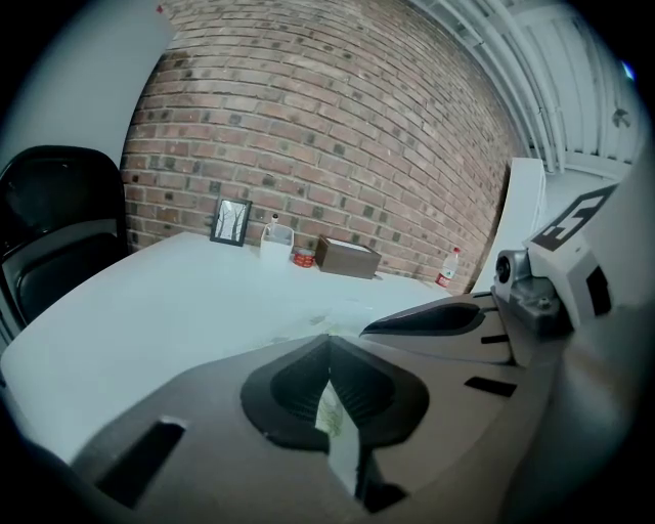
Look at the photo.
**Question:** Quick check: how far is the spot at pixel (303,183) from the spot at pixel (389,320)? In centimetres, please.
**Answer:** Looks like 50 centimetres.

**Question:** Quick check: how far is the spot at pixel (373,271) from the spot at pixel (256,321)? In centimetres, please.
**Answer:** Looks like 41 centimetres.

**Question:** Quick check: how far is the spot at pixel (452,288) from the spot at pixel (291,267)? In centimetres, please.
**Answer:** Looks like 116 centimetres.

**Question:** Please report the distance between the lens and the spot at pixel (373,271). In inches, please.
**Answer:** It's roughly 21 inches from the lens.

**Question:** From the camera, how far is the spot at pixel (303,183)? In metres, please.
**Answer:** That's 0.48 metres.

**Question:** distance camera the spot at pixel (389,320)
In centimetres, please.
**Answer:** Roughly 11 centimetres.

